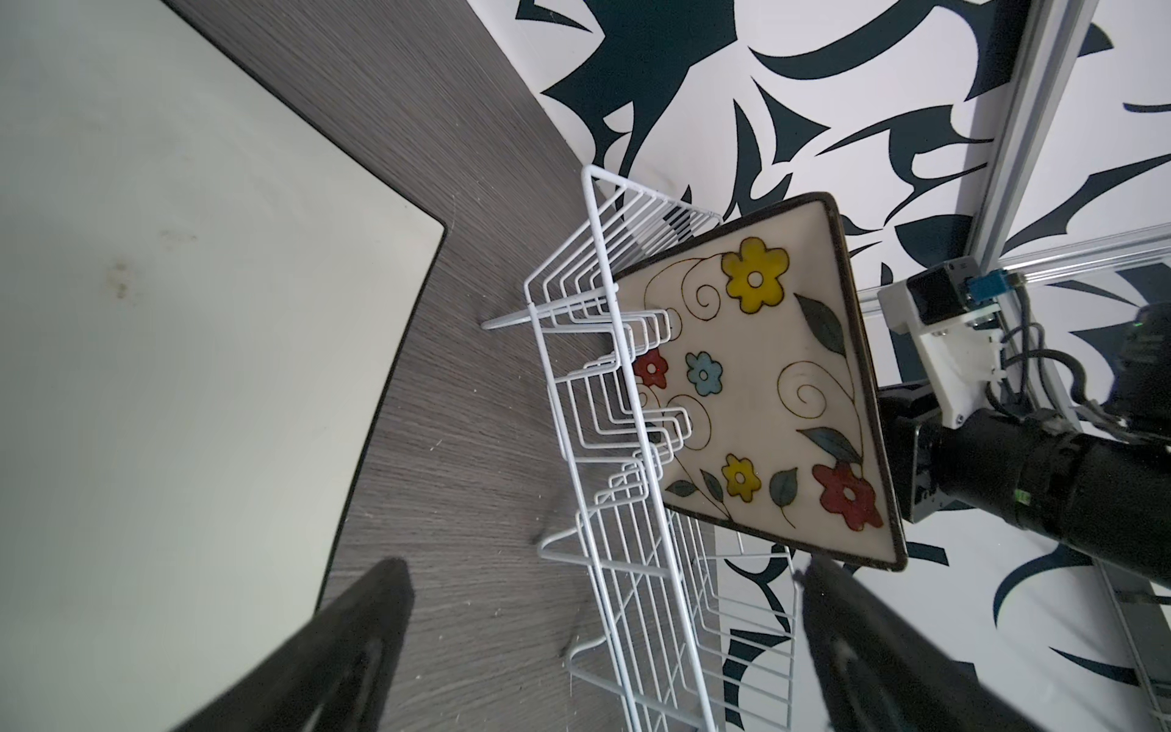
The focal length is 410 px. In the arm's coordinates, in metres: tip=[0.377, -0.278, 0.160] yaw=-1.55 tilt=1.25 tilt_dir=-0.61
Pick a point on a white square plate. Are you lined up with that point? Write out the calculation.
White square plate: pixel (763, 379)
Spot straight below the gripper: (271, 569)
Error right in the image ~ 0.199 m
Error up in the image ~ 0.105 m
Image right, in the arm's axes = (cos(yaw), sin(yaw)) = (cos(-1.55), sin(-1.55)) = (0.021, -1.000)
Image up, in the arm's axes = (-sin(yaw), cos(yaw)) = (1.000, 0.021)
Move = error right * image right + error up * image up = 0.199 * (0.021, -1.000) + 0.105 * (1.000, 0.021) = (0.109, -0.197) m
Target = tip + move = (0.377, -0.278) + (0.109, -0.197) = (0.486, -0.475) m
Length of the move = sqrt(0.109**2 + (-0.197)**2) = 0.225 m
Lined up (within 0.02 m)? 0.225 >= 0.02, so no
